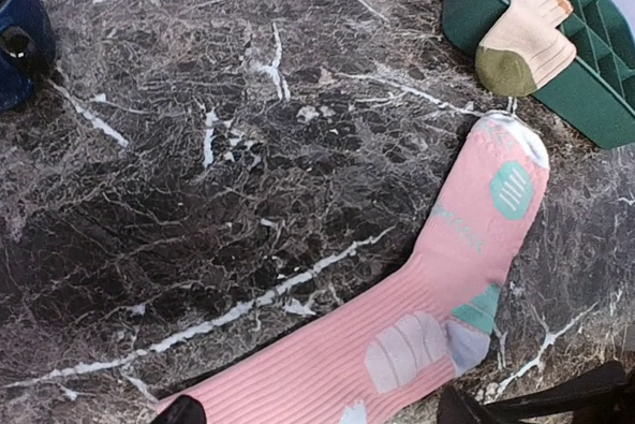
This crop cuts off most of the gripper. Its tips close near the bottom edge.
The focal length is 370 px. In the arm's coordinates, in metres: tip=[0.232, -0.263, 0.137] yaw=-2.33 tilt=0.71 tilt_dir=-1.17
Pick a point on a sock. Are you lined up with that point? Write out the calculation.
Sock: pixel (409, 325)
Spot straight below the gripper: (251, 352)
Gap right in the image: about 0.099 m
Gap up in the image: about 0.013 m
Image right, in the arm's axes = (cos(yaw), sin(yaw)) = (cos(-2.33), sin(-2.33)) = (-0.688, -0.725)
Image up, in the arm's axes = (-sin(yaw), cos(yaw)) = (0.725, -0.688)
Move = gap right * image right + gap up * image up = 0.099 * (-0.688, -0.725) + 0.013 * (0.725, -0.688) = (-0.059, -0.081) m
New position = tip + move = (0.232, -0.263) + (-0.059, -0.081) = (0.173, -0.344) m
Distance to move = sqrt((-0.059)^2 + (-0.081)^2) = 0.100 m
Lined up (within 0.02 m)? 0.100 >= 0.02, so no
